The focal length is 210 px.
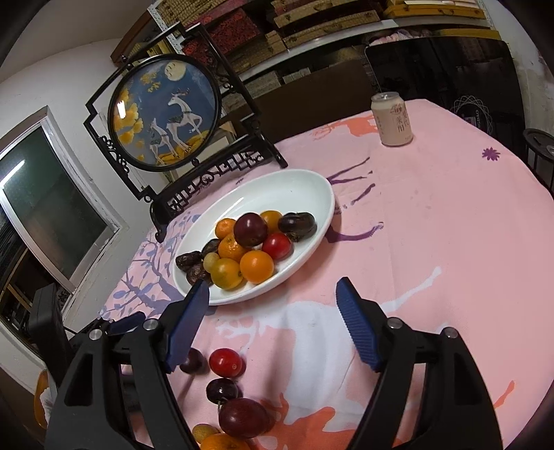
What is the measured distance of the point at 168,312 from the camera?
0.084 metres

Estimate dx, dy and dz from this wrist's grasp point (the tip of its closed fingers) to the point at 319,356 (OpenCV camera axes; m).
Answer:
(0.037, 0.072, 0.021)

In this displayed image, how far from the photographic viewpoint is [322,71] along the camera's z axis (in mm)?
857

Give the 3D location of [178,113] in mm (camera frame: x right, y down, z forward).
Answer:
(-234, -275, 428)

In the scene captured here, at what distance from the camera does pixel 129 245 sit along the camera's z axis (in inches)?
46.75

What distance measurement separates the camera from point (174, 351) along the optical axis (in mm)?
67

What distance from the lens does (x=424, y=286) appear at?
0.142 m

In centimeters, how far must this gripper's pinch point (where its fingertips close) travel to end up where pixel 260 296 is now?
11.0

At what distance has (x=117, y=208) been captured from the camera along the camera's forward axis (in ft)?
3.740

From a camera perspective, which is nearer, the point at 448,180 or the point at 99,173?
the point at 448,180

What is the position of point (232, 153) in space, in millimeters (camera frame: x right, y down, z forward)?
(-105, -182, 508)

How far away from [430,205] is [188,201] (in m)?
0.598

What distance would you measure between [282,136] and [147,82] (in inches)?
35.16

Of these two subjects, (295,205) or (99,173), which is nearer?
(295,205)

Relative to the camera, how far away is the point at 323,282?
8.10 inches

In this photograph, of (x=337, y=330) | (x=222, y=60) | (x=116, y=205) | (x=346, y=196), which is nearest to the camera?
(x=337, y=330)

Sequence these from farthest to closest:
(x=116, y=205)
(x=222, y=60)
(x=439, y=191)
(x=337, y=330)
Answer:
(x=116, y=205) → (x=222, y=60) → (x=439, y=191) → (x=337, y=330)

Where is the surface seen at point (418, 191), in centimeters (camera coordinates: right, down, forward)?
(17.8, -4.2, 21.7)

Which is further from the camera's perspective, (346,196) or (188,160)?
(188,160)

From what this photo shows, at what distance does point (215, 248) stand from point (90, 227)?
136.4 cm

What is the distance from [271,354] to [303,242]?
131 millimetres

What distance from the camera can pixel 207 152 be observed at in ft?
4.228

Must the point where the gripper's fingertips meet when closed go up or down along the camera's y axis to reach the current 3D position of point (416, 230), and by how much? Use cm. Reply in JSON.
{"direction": "up", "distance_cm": 3.2}

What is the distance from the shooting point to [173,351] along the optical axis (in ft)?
0.217

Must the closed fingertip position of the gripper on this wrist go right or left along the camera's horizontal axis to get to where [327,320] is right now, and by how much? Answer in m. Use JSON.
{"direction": "right", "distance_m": 0.046}

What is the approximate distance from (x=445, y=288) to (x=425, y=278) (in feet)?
0.071

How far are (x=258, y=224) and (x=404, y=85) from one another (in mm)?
1047
